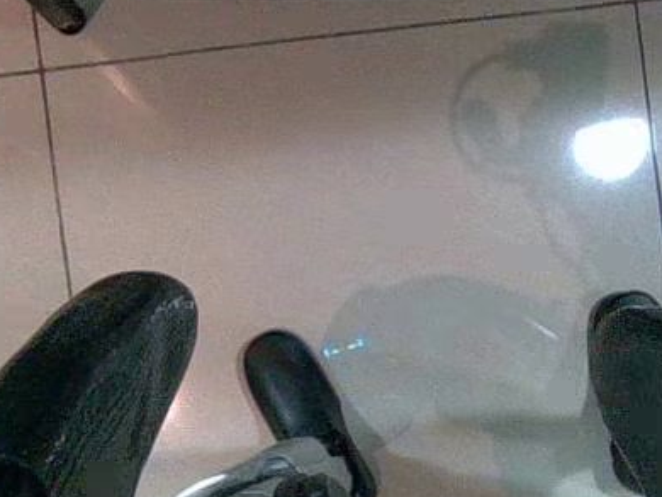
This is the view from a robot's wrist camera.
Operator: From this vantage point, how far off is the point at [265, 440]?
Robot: Around 65.8 centimetres.
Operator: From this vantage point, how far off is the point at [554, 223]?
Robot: Around 66.1 centimetres.
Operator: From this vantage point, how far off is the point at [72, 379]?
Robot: Around 7.0 centimetres.
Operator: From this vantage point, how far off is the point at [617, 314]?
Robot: Around 10.1 centimetres.
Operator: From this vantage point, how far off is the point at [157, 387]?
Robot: Around 9.2 centimetres.
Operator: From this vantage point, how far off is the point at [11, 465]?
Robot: Around 6.0 centimetres.
